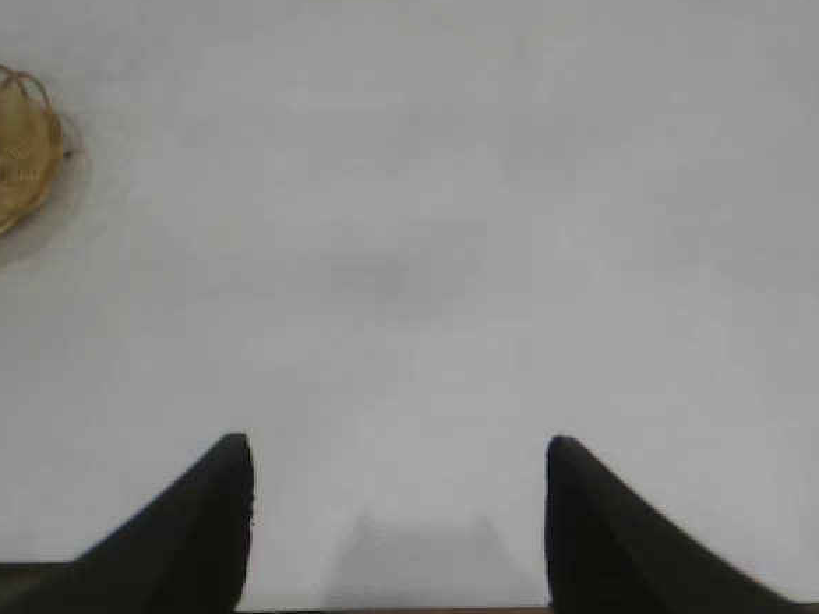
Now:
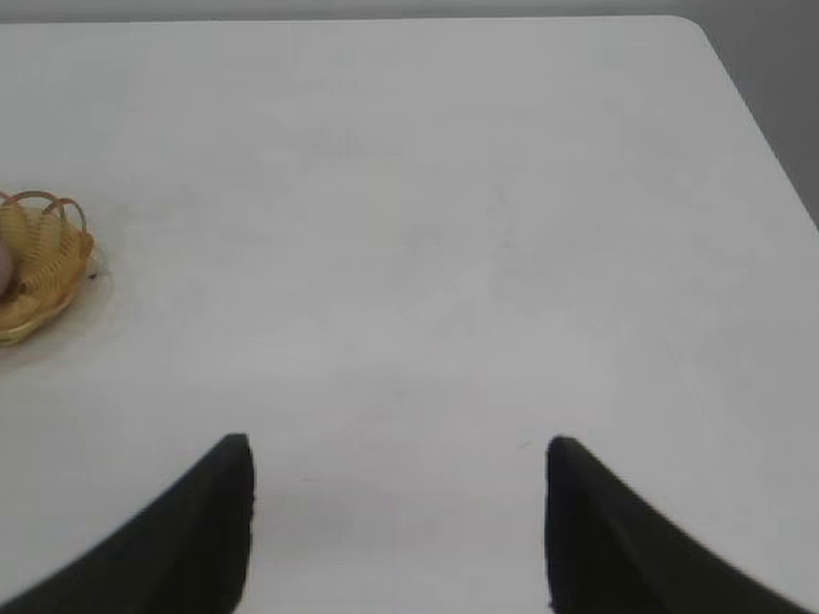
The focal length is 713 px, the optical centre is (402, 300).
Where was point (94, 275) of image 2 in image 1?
[68, 153]
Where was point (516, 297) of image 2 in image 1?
[521, 188]
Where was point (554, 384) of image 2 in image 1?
[553, 291]
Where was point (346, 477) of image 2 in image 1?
[342, 390]
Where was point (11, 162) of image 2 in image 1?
out of view
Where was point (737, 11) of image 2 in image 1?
out of view
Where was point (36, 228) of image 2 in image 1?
out of view
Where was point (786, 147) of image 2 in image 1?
out of view
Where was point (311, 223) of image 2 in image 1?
[300, 89]
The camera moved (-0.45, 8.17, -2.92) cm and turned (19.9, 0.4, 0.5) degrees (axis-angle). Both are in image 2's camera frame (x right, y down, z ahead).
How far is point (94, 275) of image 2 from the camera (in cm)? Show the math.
Same point in image 1: (68, 153)
Lens distortion: small
With the camera's turn undone = (68, 153) rotated by (-19.9, -0.4, -0.5) degrees = (65, 406)
Parallax in y = 406 - 275 = 131 px
Pixels from centre = 406 - 300 = 106 px
Depth = (focal length * move down - pixels from centre * move ahead) / parallax = (713 * 8.17 - 106 * (-2.92)) / 131 = (5825.21 - (-309.52)) / 131 = 6134.73 / 131 = 46.8 cm
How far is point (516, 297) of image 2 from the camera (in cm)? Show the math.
Same point in image 1: (521, 188)
Lens distortion: small
With the camera's turn undone = (521, 188) rotated by (-19.9, -0.4, -0.5) degrees = (517, 437)
Parallax in y = 437 - 297 = 140 px
Pixels from centre = 437 - 300 = 137 px
Depth = (focal length * move down - pixels from centre * move ahead) / parallax = (713 * 8.17 - 137 * (-2.92)) / 140 = (5825.21 - (-400.04)) / 140 = 6225.25 / 140 = 44.5 cm
